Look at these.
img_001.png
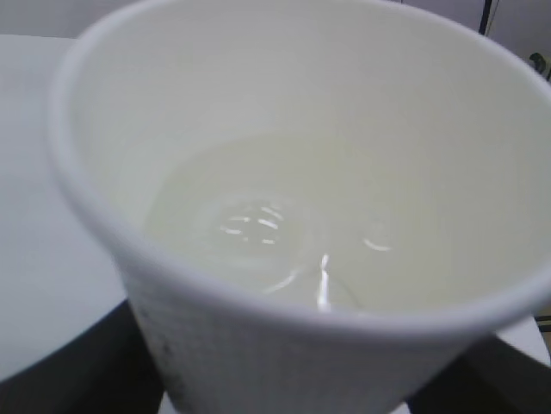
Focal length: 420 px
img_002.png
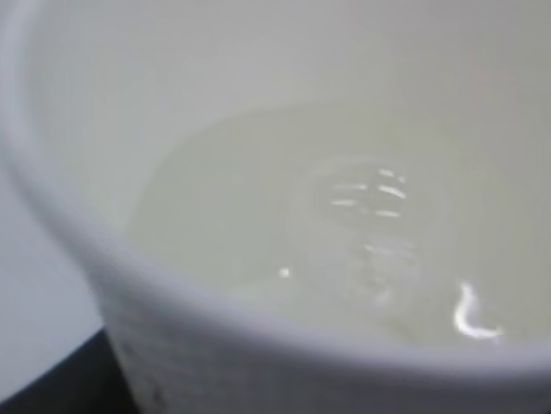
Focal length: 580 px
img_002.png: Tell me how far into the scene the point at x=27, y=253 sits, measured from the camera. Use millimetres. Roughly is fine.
About 276mm.
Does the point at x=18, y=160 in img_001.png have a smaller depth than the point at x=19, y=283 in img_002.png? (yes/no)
No.
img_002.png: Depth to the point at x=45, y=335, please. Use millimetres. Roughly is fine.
About 241mm.
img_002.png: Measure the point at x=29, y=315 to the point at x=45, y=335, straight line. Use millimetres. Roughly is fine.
About 14mm.
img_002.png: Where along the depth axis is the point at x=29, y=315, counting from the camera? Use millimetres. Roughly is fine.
About 249mm.
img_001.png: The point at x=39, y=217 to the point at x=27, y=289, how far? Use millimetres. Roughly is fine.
About 62mm.
